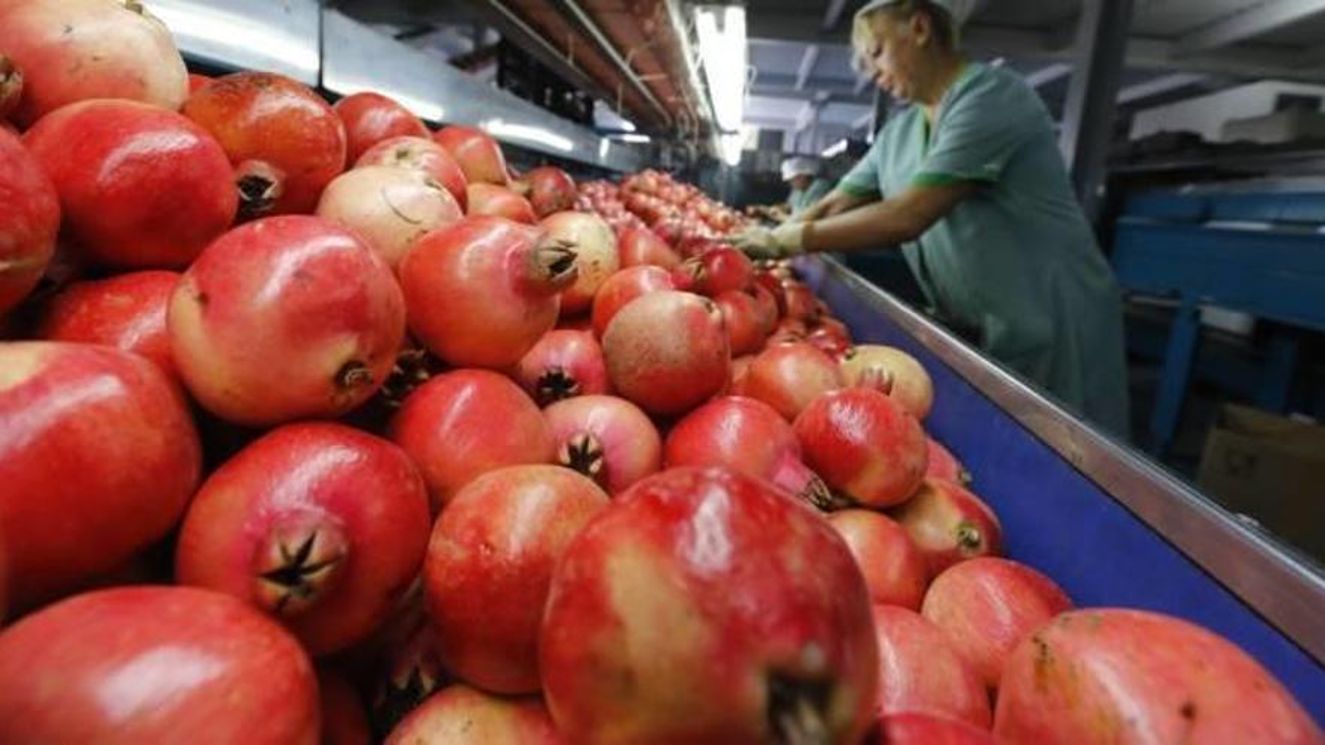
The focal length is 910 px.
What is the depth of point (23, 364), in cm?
31.3
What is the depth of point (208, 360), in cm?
34.4
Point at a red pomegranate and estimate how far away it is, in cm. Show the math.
Location: (310, 532)
Edges: (181, 538), (428, 523)
Span in the image = sqrt((428 - 181)**2 + (538 - 523)**2) = 247 px
Real span ~ 9.0 cm
Distance from the camera = focal length * real span / span in the image = 910 * 9.0 / 247 = 33.2 cm
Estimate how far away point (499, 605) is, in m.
0.330
